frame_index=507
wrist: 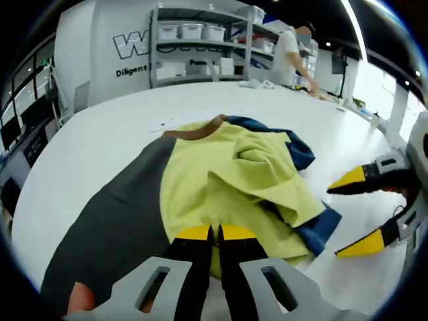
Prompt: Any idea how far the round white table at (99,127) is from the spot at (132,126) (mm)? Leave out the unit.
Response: 139

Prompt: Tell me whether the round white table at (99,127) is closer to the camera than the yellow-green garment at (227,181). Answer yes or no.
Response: no

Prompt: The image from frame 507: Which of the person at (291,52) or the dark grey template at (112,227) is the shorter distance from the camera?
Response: dark grey template

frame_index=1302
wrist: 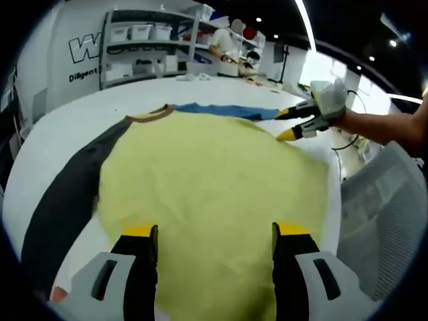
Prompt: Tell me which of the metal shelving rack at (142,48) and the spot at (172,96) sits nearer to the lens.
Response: spot at (172,96)

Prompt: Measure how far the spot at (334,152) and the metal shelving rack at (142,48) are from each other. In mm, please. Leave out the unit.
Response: 2941

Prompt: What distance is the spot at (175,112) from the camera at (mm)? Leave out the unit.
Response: 345

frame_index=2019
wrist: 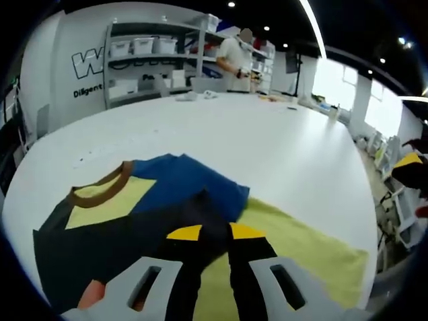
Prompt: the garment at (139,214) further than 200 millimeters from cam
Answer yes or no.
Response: no

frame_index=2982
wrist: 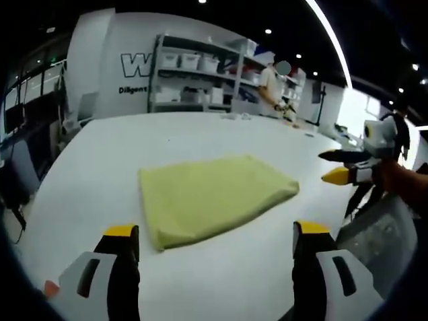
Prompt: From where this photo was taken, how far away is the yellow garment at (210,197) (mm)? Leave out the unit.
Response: 281

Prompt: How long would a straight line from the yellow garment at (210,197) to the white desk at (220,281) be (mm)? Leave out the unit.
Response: 167

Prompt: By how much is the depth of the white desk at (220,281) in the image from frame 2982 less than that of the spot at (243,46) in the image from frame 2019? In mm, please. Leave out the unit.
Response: 1007

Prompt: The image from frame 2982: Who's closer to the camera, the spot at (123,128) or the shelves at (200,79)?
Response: spot at (123,128)

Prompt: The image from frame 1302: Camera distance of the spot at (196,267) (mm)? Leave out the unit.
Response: 98

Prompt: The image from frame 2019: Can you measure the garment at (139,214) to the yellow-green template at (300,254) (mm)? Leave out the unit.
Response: 205

